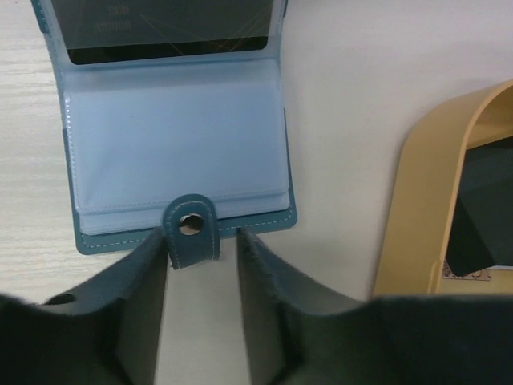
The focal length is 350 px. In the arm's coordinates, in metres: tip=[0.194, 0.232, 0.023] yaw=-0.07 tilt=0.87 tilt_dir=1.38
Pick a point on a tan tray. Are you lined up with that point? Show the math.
Tan tray: at (500, 111)
Going straight down, the gripper lands at: (201, 232)
Offset right in the picture ≈ 0.147 m
Offset up in the picture ≈ 0.056 m
Picture right, in the arm's axes = (cos(yaw), sin(yaw)) = (cos(-0.07), sin(-0.07)) = (0.998, -0.070)
Picture up, in the arm's axes = (-sin(yaw), cos(yaw)) = (0.070, 0.998)
Move = offset right × picture right + offset up × picture up = 0.147 × (0.998, -0.070) + 0.056 × (0.070, 0.998) = (0.151, 0.046) m
Goal = tip + move = (0.194, 0.232) + (0.151, 0.046) = (0.345, 0.278) m
Length of the move = √(0.151² + 0.046²) = 0.158 m
Lined up (within 0.02 m)? 0.158 ≥ 0.02, so no
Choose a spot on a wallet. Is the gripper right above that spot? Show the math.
Wallet: at (167, 64)
Going straight down, the gripper lands at: (201, 232)
Offset right in the picture ≈ -0.013 m
Offset up in the picture ≈ 0.074 m
Picture right, in the arm's axes = (cos(yaw), sin(yaw)) = (cos(-0.07), sin(-0.07)) = (0.998, -0.070)
Picture up, in the arm's axes = (-sin(yaw), cos(yaw)) = (0.070, 0.998)
Move = offset right × picture right + offset up × picture up = -0.013 × (0.998, -0.070) + 0.074 × (0.070, 0.998) = (-0.008, 0.075) m
Goal = tip + move = (0.194, 0.232) + (-0.008, 0.075) = (0.186, 0.307) m
Length of the move = √((-0.008)² + 0.075²) = 0.075 m
Lined up (within 0.02 m)? 0.075 ≥ 0.02, so no
